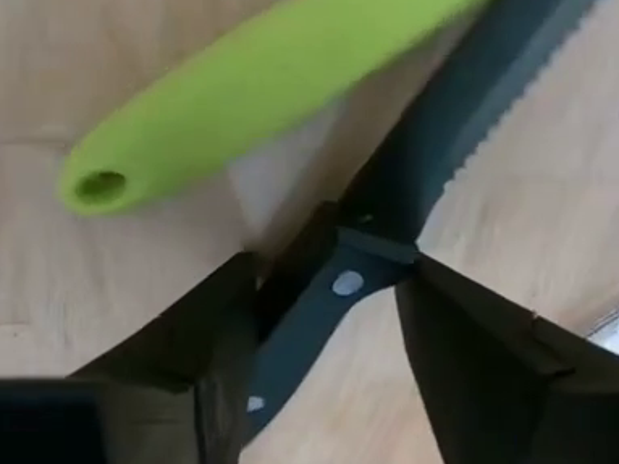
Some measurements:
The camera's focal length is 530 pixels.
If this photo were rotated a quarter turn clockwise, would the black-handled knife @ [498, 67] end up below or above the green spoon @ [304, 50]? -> below
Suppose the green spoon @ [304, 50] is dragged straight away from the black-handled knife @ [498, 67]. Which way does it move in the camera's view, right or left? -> left
